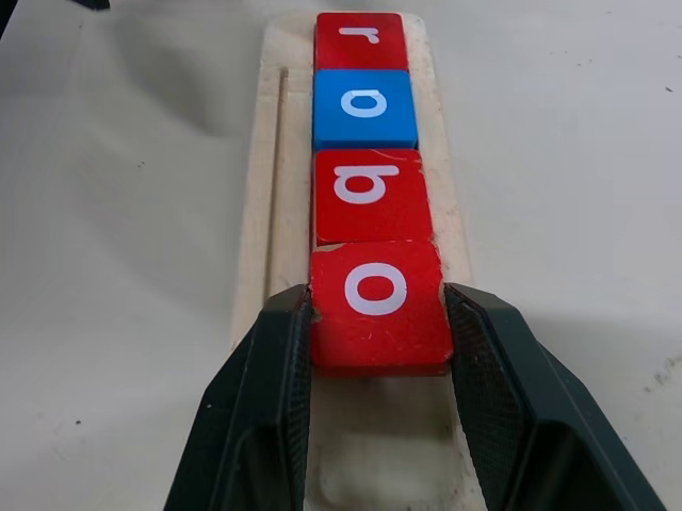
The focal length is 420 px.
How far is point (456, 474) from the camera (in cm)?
8.7
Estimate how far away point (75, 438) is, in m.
0.093
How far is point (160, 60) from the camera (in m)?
0.149
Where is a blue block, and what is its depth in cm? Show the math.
Pixel: (354, 117)
Opposite edges: (314, 109), (414, 107)
Size in the image = sqrt((414 - 314)^2 + (109 - 107)^2) = 100 px
Physical size ≈ 3.0 cm
Distance = focal length * physical size / size in the image = 420 * 3.0 / 100 = 12.6 cm
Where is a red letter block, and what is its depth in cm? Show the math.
Pixel: (379, 325)
Opposite edges: (316, 310), (444, 307)
Size in the image = sqrt((444 - 316)^2 + (310 - 307)^2) = 128 px
Physical size ≈ 2.8 cm
Distance = focal length * physical size / size in the image = 420 * 2.8 / 128 = 9.2 cm
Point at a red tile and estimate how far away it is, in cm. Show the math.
Pixel: (352, 39)
Opposite edges: (315, 41), (404, 41)
Size in the image = 404 - 315 = 89 px
Physical size ≈ 3.0 cm
Distance = focal length * physical size / size in the image = 420 * 3.0 / 89 = 14.2 cm
